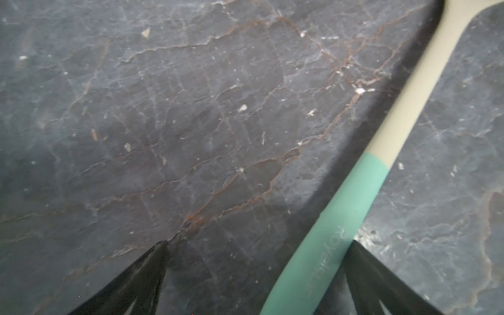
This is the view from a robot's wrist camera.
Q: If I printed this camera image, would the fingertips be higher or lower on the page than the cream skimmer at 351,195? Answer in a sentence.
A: The fingertips are lower in the camera image.
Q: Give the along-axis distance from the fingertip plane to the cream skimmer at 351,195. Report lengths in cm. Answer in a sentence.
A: The approach depth from the fingertips to the cream skimmer at 351,195 is about 0.9 cm.
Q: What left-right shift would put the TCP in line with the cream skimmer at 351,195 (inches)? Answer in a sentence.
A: The TCP must translate sideways to align with the cream skimmer at 351,195, by 2.0 in right.
